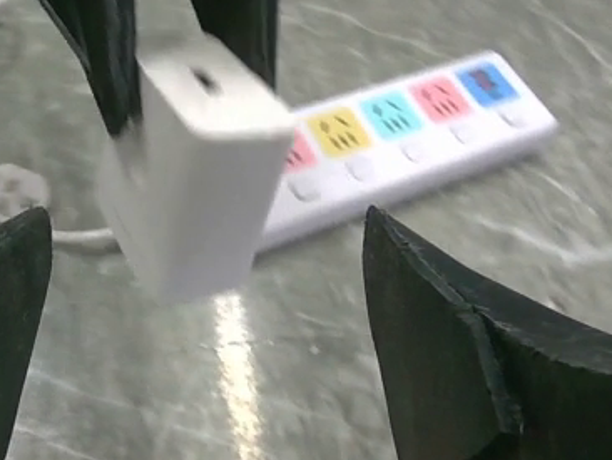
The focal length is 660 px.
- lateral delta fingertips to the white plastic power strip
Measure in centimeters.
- The horizontal offset in the image from the tool tip to the white plastic power strip is 10.5cm right.
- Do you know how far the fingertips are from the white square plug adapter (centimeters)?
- Measured from the fingertips, the white square plug adapter is 1.3cm away.
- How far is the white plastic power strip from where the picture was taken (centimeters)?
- The white plastic power strip appears at a camera distance of 43.8cm.
